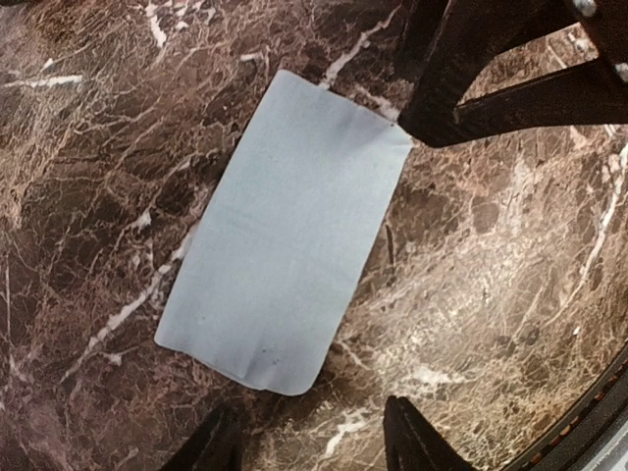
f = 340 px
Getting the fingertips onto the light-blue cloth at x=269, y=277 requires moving 18 mm to the left, 13 mm up and 60 mm forward.
